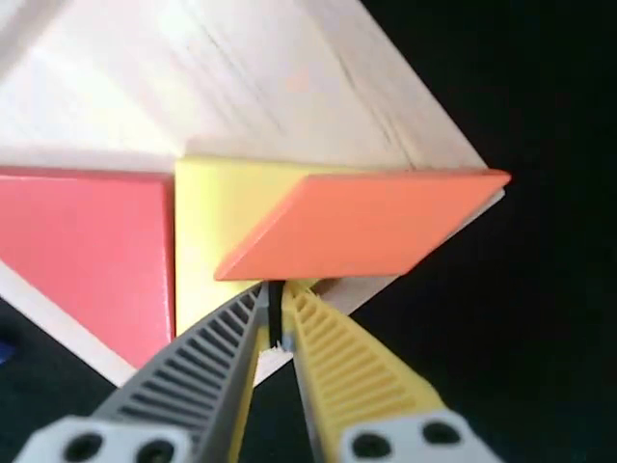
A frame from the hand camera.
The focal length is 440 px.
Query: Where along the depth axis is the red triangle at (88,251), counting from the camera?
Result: Maybe 12.3cm.
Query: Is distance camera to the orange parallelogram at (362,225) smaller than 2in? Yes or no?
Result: no
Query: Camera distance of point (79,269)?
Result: 12.5cm or so.
